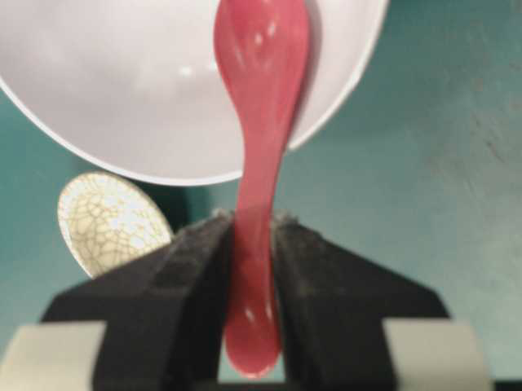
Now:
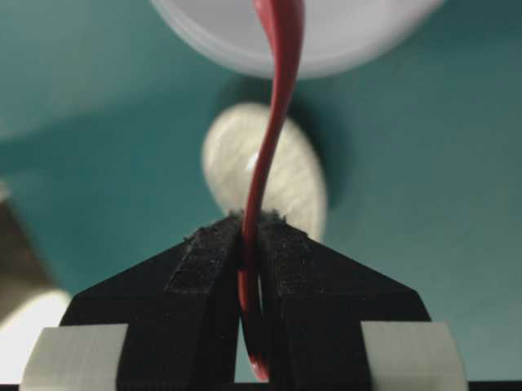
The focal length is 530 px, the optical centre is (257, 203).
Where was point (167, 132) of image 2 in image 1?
[15, 173]
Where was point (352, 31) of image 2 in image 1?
[210, 147]
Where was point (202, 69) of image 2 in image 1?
hidden
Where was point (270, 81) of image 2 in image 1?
hidden
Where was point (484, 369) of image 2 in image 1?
out of view
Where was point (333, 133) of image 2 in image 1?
[195, 203]
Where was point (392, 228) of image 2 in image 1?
hidden
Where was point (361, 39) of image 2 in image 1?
[216, 168]
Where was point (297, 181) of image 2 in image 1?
[157, 244]
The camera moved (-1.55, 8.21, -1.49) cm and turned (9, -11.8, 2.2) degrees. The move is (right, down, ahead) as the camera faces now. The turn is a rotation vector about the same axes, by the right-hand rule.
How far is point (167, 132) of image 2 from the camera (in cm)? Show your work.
Same point in image 1: (15, 173)
Lens distortion: small
With the camera's turn undone = (15, 173) rotated by (-9, 11.8, -2.2) degrees = (137, 263)
Disparity in y = 263 − 132 = 131 px
Pixels from centre = 263 − 203 = 60 px
Depth = (focal length × move down − pixels from centre × move ahead) ÷ disparity = (530 × 8.21 − 60 × (-1.49)) ÷ 131 = (4351.3 − (-89.4)) ÷ 131 = 4440.7 ÷ 131 = 33.9 cm
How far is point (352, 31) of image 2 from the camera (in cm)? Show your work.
Same point in image 1: (210, 147)
Lens distortion: small
With the camera's turn undone = (210, 147) rotated by (-9, 11.8, -2.2) degrees = (319, 230)
Disparity in y = 230 − 31 = 199 px
Pixels from centre = 230 − 203 = 27 px
Depth = (focal length × move down − pixels from centre × move ahead) ÷ disparity = (530 × 8.21 − 27 × (-1.49)) ÷ 199 = (4351.3 − (-40.23)) ÷ 199 = 4391.53 ÷ 199 = 22.1 cm
